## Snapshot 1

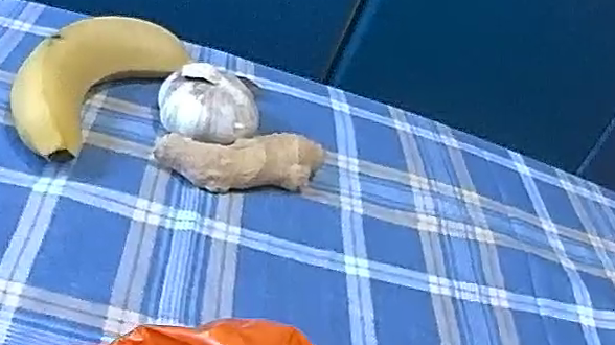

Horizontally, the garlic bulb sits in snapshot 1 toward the left.
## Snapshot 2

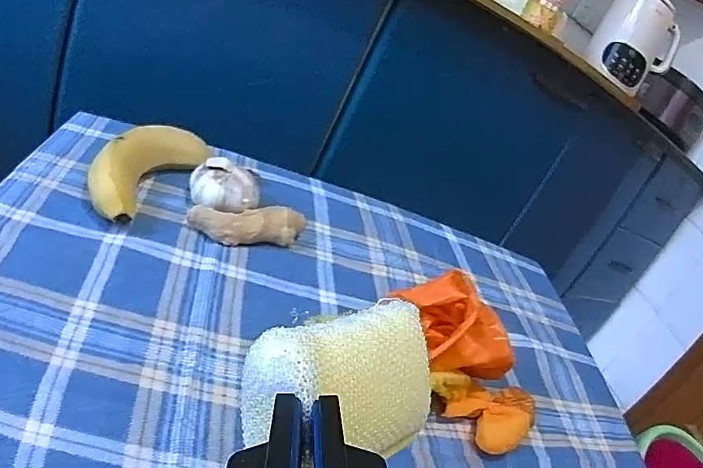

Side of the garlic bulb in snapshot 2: left.
